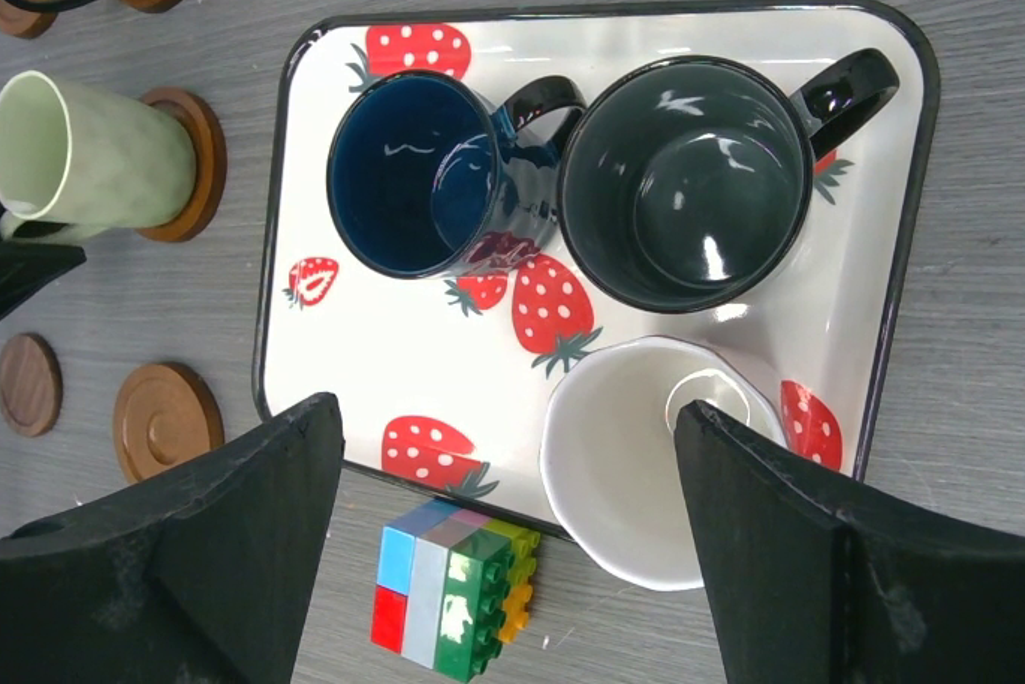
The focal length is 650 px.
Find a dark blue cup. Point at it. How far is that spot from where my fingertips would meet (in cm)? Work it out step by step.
Where the fingertips would meet: at (507, 411), depth ≈ 14.9 cm
Dark blue cup: at (442, 174), depth ≈ 35.1 cm
Ahead = object depth - fingertip depth = 35.1 - 14.9 = 20.2 cm
Right of the fingertips ≈ -3.9 cm
Down from the fingertips ≈ -10.4 cm
Total distance = sqrt(ahead^2 + right^2 + down^2) = sqrt(20.2^2 + (-3.9)^2 + (-10.4)^2) = 23.1 cm
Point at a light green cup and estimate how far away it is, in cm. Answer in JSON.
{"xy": [90, 153], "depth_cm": 37.6}
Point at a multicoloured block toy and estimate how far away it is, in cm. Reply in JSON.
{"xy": [455, 556], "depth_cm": 30.9}
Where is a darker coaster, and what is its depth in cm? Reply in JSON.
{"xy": [172, 101], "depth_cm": 45.2}
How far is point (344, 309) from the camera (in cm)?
40.4
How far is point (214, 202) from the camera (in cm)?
45.0
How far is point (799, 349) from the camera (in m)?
0.295
